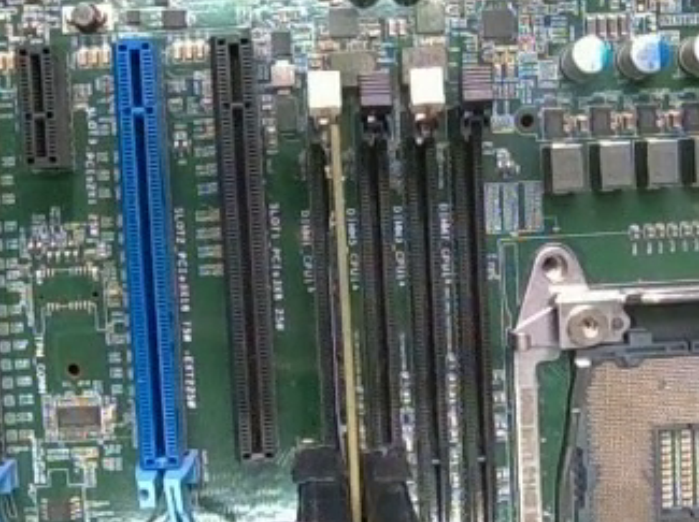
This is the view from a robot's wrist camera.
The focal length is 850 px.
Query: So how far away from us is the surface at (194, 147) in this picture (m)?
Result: 0.183 m.
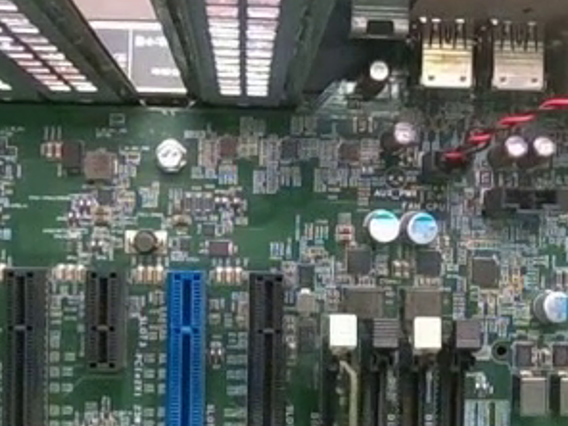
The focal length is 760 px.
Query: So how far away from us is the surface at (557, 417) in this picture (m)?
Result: 0.200 m.
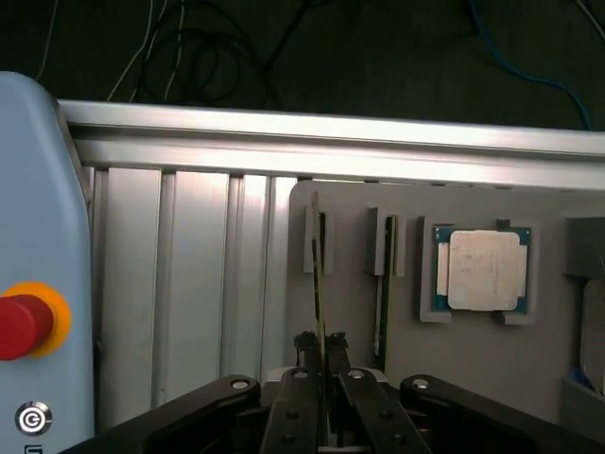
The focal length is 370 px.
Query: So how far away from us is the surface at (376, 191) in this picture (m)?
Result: 0.213 m.
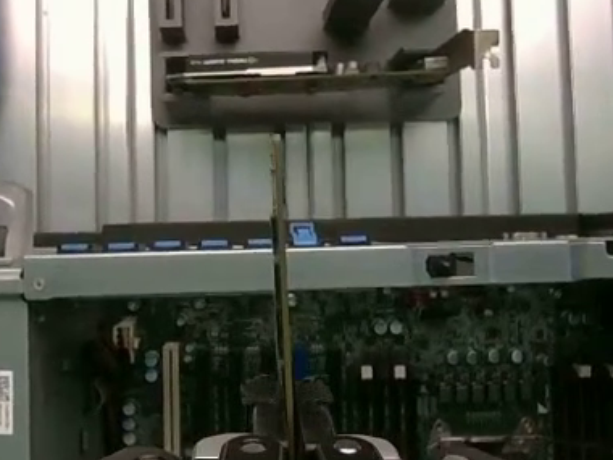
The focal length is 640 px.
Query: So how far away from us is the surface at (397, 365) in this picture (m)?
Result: 0.399 m.
